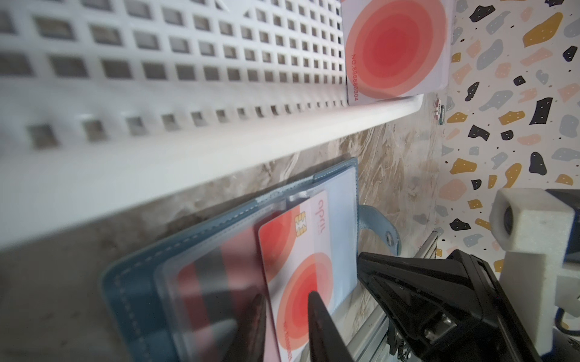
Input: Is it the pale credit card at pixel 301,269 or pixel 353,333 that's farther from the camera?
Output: Pixel 353,333
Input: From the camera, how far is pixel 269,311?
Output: 100 mm
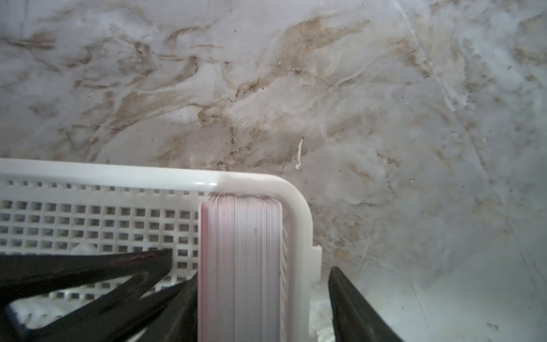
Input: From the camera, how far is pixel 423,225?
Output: 122 mm
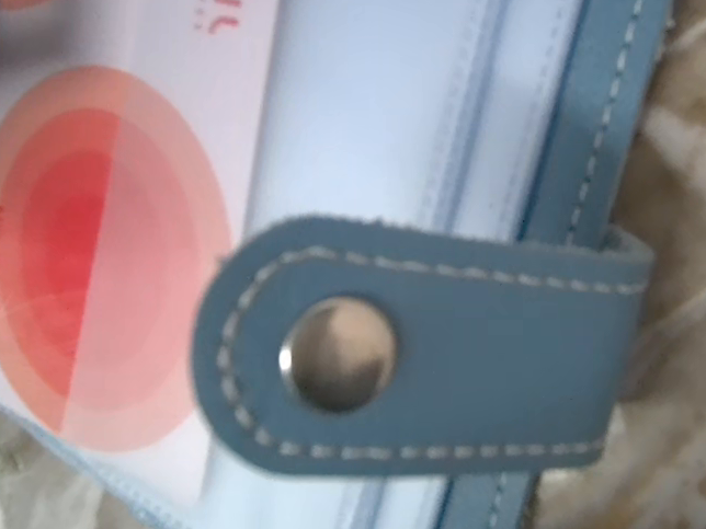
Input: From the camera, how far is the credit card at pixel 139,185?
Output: 111 mm
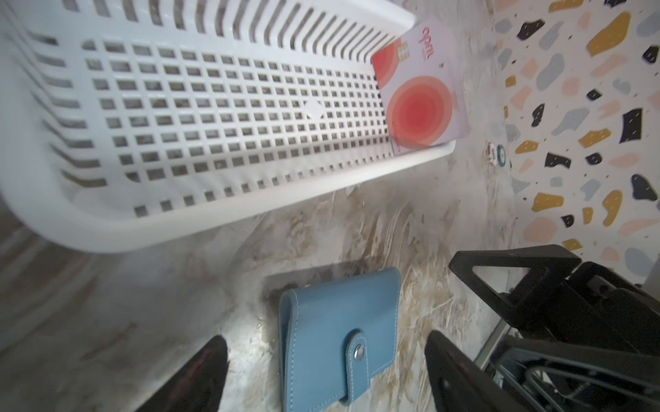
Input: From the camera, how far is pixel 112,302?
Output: 96 mm
